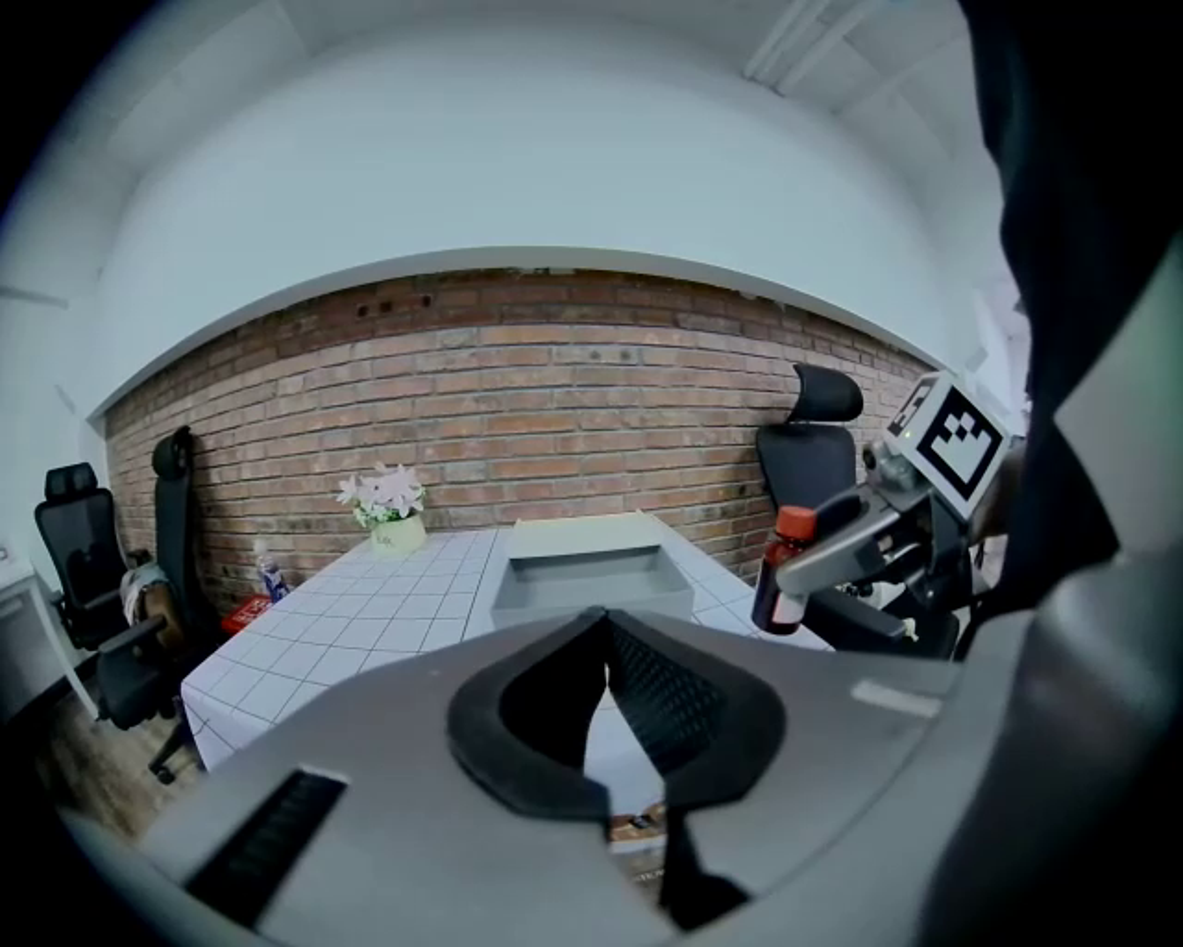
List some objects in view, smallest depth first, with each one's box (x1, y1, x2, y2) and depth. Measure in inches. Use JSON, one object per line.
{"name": "gray storage box", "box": [492, 546, 693, 629], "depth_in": 16.2}
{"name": "white flower pot", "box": [372, 516, 425, 555], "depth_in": 21.6}
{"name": "black office chair", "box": [756, 364, 959, 658], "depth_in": 29.6}

